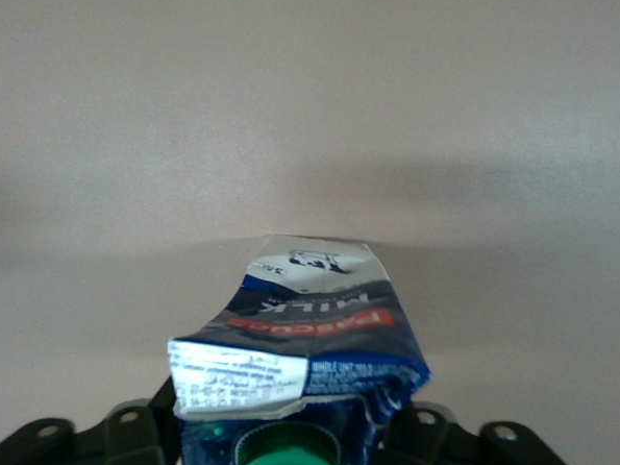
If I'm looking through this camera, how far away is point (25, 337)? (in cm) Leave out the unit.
31.0

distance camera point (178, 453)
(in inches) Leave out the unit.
5.2

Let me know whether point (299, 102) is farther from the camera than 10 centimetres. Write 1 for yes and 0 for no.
1

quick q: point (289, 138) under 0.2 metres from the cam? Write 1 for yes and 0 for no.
0

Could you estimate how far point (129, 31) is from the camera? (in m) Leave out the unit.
0.277

